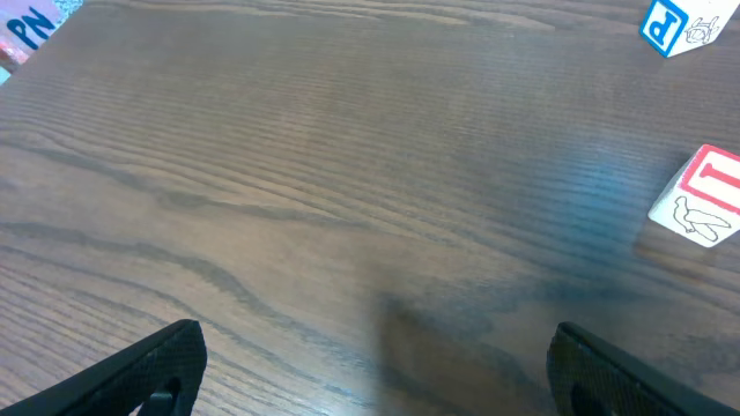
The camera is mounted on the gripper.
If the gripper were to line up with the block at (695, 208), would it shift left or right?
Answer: right
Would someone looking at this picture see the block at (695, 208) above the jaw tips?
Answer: yes
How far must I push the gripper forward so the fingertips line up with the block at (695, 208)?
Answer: approximately 7.9 cm
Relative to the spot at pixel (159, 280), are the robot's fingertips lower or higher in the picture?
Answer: lower
